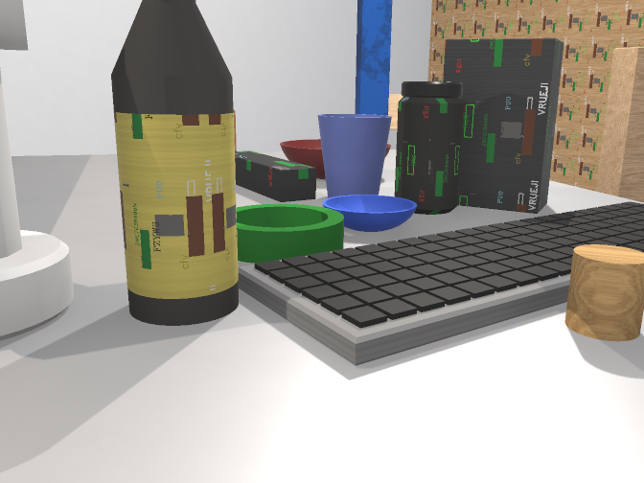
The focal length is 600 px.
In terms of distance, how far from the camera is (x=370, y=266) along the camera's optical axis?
364mm

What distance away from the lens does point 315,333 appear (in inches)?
11.69

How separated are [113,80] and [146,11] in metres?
0.037

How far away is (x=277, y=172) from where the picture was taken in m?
0.645

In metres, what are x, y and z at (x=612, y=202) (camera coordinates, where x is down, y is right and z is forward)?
(-0.045, 0.334, 0.670)

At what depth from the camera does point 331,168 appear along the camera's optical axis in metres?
0.650

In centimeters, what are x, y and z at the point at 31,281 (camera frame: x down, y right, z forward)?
(2.0, -14.4, 30.3)

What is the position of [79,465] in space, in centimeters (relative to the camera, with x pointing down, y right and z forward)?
(7.5, -8.1, 20.3)

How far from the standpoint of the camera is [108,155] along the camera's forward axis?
103.2 centimetres

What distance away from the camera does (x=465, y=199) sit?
638 mm

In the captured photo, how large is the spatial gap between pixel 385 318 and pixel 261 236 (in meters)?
0.159

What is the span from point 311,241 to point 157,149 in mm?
160

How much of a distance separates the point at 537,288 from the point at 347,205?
0.848 feet

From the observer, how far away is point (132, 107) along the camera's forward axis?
11.51 inches

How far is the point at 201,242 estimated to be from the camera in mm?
311

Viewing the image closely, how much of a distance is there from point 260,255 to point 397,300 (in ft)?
0.477

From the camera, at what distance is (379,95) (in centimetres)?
181.2

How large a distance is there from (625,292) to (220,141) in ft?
0.716
